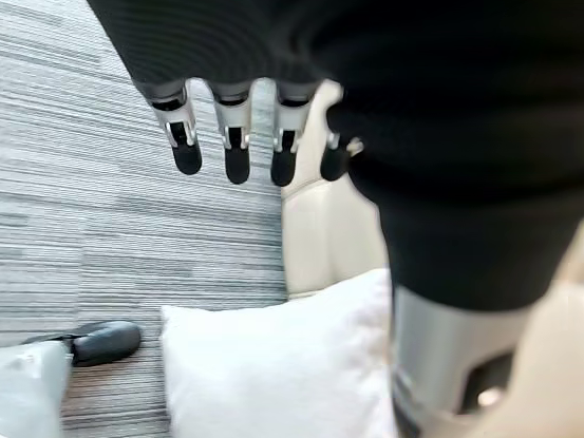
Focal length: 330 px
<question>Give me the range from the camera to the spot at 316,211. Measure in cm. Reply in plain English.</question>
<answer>Depth: 61.9 centimeters.</answer>
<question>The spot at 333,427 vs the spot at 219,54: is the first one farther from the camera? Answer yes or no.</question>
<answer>Yes.</answer>
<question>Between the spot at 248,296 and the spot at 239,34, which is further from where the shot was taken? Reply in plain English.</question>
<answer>Farther: the spot at 248,296</answer>
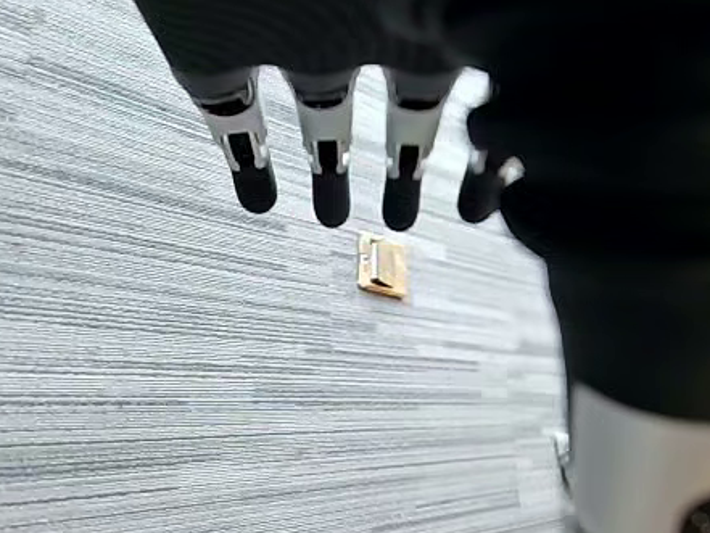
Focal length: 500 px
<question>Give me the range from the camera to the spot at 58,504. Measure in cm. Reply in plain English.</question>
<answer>Depth: 54.9 centimeters.</answer>
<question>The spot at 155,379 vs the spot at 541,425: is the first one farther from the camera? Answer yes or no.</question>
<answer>No.</answer>
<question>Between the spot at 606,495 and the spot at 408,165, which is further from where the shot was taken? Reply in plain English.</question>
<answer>Farther: the spot at 408,165</answer>
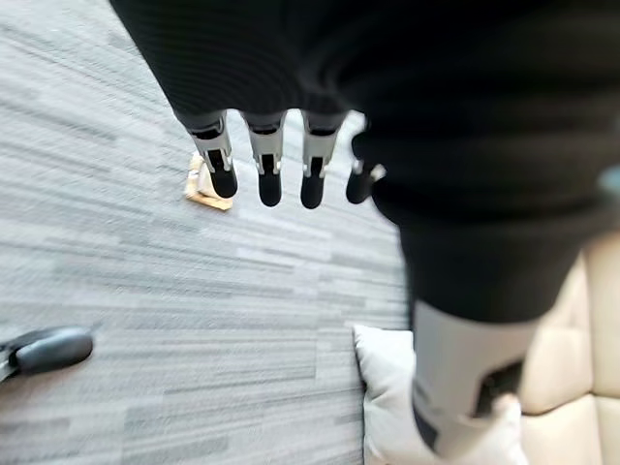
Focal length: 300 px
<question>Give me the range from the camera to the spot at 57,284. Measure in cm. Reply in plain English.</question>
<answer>Depth: 49.3 centimeters.</answer>
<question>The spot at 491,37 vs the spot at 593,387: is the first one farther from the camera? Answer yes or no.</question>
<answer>No.</answer>
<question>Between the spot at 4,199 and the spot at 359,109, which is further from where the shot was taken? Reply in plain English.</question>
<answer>Farther: the spot at 4,199</answer>
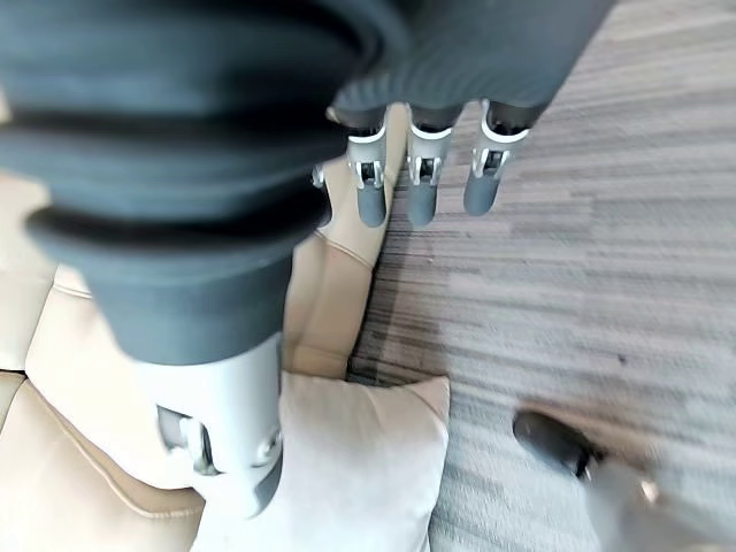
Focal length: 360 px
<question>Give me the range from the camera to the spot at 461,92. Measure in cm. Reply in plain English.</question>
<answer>Depth: 7.9 centimeters.</answer>
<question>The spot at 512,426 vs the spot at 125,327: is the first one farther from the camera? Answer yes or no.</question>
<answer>Yes.</answer>
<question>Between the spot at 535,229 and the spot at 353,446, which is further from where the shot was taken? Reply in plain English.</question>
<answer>Farther: the spot at 535,229</answer>
